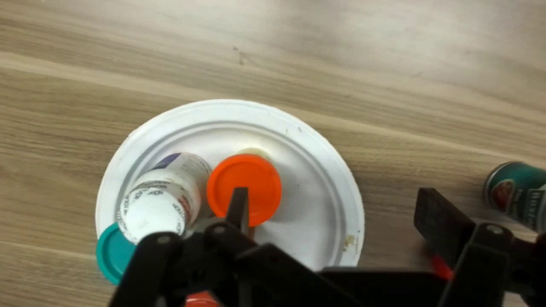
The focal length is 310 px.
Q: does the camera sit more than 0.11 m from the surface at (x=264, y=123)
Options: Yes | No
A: Yes
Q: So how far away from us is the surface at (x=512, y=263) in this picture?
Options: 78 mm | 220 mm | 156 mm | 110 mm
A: 110 mm
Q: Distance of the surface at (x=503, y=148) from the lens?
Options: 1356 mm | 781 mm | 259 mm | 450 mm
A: 259 mm
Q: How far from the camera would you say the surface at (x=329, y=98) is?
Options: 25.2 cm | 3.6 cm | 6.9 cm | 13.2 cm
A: 25.2 cm
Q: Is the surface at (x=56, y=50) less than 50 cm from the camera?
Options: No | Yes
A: Yes
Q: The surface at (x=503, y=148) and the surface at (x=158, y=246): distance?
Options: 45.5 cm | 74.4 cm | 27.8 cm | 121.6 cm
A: 27.8 cm
